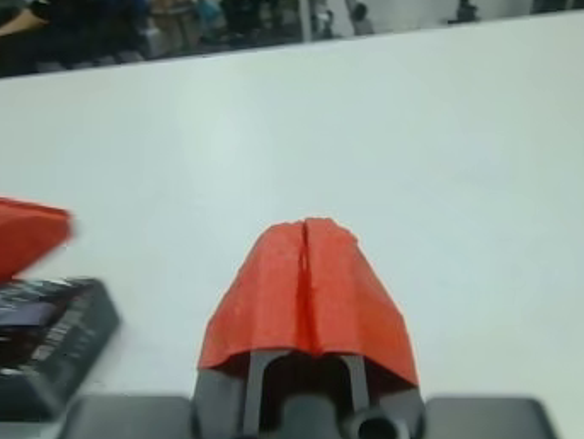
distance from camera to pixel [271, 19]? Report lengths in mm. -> about 3545 millimetres
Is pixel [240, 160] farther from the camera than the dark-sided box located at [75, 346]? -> yes
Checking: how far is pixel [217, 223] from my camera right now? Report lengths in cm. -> about 27.4 centimetres
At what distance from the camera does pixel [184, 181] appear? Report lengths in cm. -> about 33.3 centimetres
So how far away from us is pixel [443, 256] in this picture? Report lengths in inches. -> about 8.7 inches
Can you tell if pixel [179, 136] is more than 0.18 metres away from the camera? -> yes
